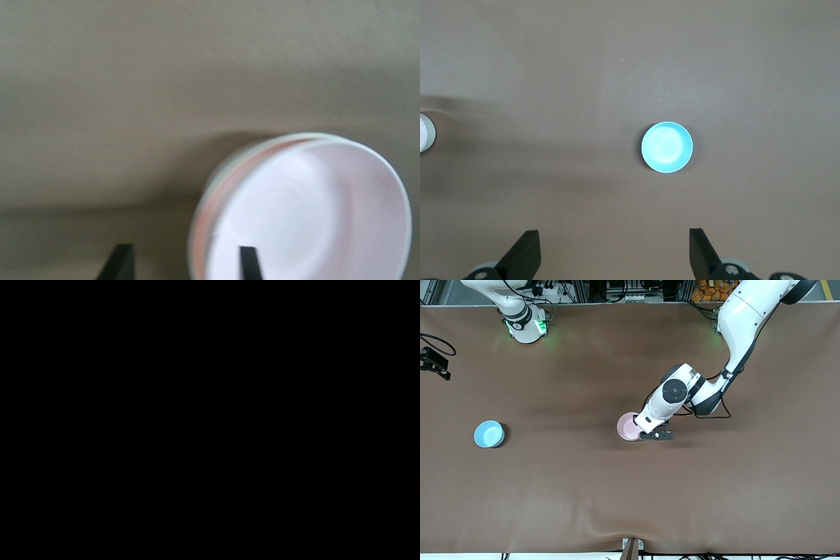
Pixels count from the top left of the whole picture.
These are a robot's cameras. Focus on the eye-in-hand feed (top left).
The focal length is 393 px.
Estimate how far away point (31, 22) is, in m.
0.20
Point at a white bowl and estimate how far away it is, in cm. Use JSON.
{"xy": [232, 166], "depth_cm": 20.6}
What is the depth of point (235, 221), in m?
0.23
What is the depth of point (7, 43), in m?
0.20
